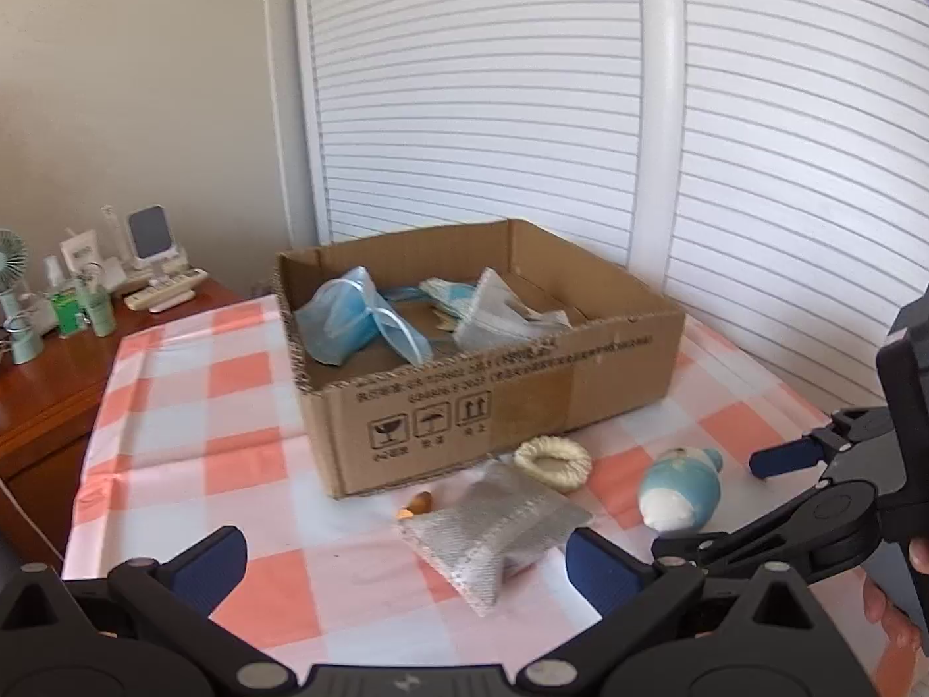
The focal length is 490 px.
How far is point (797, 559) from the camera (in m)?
0.13
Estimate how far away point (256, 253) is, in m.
1.00
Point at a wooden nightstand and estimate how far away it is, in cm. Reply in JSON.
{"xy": [51, 394], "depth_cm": 49.1}
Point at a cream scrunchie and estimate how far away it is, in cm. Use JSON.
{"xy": [552, 462], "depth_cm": 28.0}
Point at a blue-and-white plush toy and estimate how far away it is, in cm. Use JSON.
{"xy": [679, 493], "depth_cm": 21.2}
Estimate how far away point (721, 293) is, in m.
0.44
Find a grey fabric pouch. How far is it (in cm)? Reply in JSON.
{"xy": [492, 533], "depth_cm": 21.9}
